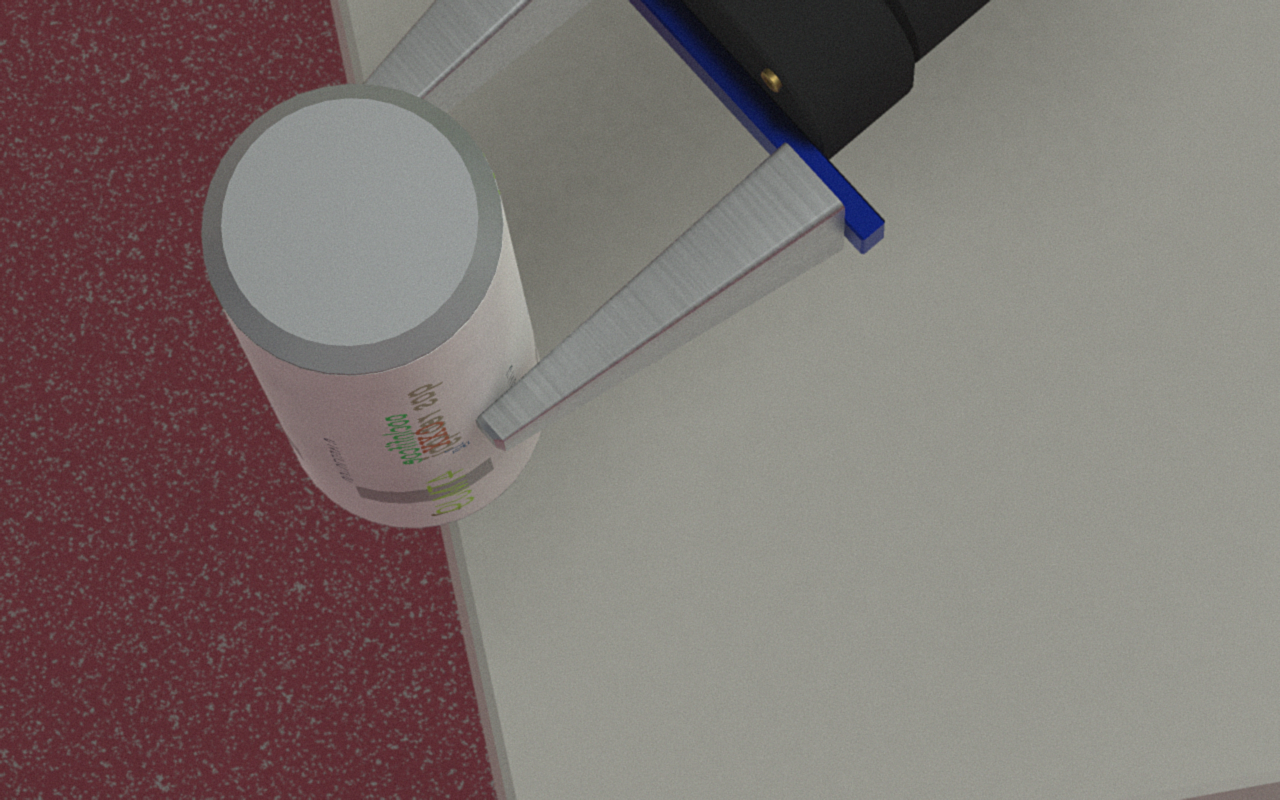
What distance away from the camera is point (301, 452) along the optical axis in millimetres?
837

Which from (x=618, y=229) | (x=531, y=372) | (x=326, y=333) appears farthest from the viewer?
(x=618, y=229)

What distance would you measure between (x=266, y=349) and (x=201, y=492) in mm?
1203

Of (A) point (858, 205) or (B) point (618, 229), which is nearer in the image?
(A) point (858, 205)

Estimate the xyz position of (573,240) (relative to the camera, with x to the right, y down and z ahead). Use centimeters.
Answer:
(-1.6, -3.9, 104.2)

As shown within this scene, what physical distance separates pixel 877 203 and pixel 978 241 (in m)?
0.03

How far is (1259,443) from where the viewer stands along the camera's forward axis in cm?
101.3

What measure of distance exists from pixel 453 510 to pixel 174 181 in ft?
3.93

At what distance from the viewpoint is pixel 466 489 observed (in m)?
0.85

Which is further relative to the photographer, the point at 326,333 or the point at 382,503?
the point at 382,503

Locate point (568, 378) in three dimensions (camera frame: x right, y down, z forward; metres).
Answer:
(-0.013, -0.004, 0.801)

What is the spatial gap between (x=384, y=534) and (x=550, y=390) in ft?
3.72

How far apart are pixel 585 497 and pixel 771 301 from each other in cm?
7.1

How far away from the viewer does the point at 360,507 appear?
2.808ft

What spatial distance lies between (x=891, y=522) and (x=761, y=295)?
190 millimetres

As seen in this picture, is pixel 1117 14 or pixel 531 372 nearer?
pixel 531 372

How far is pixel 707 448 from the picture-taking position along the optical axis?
1010mm

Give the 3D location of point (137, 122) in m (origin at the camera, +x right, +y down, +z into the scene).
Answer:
(-0.241, -0.133, 2.052)

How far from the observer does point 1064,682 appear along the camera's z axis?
3.206 feet

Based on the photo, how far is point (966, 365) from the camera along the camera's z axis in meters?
1.02

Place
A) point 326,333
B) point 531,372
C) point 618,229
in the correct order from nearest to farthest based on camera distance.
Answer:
point 326,333
point 531,372
point 618,229

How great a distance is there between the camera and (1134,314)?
103.2cm

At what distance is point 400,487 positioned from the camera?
2.723ft
